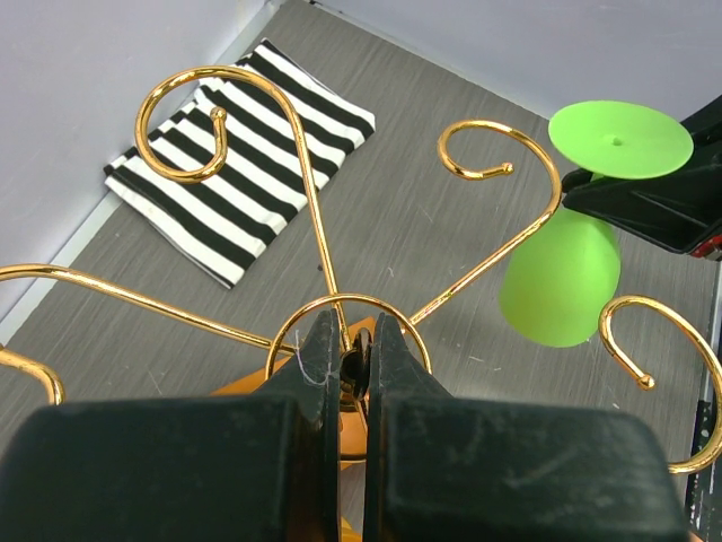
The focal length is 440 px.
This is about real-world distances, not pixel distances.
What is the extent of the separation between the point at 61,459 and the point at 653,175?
0.273 metres

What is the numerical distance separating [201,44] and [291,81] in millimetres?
119

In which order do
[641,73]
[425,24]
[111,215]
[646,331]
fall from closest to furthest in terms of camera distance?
[111,215] < [646,331] < [641,73] < [425,24]

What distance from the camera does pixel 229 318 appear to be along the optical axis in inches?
18.37

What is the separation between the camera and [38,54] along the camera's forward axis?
1.159 ft

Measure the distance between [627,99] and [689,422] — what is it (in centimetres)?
43.8

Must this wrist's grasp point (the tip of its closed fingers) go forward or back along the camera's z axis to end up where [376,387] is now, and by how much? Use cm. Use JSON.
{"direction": "back", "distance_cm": 6.5}

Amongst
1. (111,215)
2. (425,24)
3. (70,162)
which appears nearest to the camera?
(70,162)

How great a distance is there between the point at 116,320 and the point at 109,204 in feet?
0.446

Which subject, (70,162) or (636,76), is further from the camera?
(636,76)

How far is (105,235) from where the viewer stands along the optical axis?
1.562ft

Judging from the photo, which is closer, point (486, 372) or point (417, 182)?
point (486, 372)

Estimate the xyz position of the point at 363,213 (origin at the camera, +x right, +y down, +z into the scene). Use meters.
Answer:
(0.003, -0.071, 0.535)

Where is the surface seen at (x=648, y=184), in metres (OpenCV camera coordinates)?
(0.166, -0.051, 0.253)

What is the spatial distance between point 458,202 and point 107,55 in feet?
1.352

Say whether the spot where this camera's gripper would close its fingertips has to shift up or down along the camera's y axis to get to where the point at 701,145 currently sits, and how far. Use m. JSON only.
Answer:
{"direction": "up", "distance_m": 0.091}

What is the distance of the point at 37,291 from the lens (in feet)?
1.476

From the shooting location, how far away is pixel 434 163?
57.8 cm

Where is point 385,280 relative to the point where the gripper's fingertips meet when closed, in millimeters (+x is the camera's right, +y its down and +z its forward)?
(30, -8, 361)

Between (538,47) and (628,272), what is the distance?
334 mm

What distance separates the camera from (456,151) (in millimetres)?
590

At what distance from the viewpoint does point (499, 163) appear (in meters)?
0.595

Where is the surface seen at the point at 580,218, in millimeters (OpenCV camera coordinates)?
(145, -36, 291)

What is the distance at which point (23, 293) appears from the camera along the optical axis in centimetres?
45.4

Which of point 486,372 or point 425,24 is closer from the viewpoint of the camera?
point 486,372

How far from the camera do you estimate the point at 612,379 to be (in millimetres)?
512

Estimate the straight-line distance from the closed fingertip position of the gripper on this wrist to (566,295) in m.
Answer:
0.221
